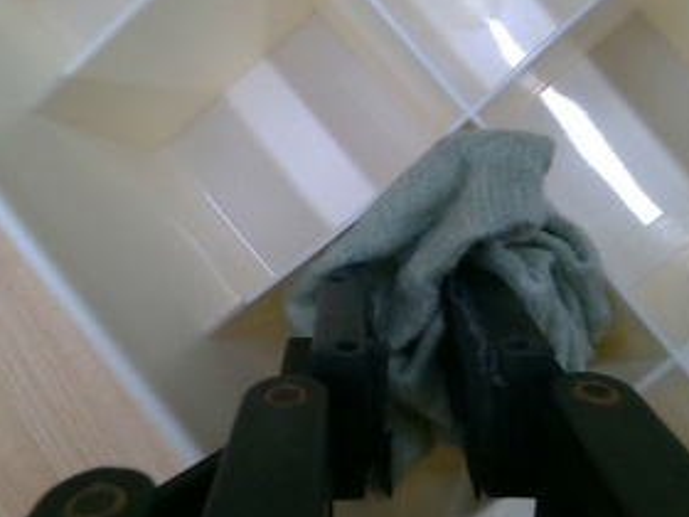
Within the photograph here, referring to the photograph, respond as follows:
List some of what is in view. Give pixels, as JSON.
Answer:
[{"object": "bunched grey cloth", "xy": [478, 222]}]

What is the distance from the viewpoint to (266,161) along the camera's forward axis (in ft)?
0.491

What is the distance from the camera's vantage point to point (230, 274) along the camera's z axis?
15.3cm

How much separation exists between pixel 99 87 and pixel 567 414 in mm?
112

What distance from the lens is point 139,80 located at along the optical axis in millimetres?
124

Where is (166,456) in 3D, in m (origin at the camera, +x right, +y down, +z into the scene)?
(-0.052, 0.058, 0.156)

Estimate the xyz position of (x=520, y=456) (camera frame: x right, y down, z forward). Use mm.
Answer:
(24, 27, 71)

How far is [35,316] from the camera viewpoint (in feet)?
0.531

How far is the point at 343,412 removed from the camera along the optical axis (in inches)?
2.81

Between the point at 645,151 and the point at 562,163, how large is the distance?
0.068 feet

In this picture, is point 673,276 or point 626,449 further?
point 673,276

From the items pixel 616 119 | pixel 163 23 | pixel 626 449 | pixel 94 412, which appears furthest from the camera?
pixel 94 412

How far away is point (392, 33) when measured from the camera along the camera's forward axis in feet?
0.394

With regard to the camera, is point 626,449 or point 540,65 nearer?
point 626,449

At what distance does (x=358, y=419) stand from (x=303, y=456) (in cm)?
1.6

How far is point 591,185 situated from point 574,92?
2.5 cm

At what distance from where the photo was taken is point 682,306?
128 mm

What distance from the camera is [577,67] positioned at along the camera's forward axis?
0.137 meters
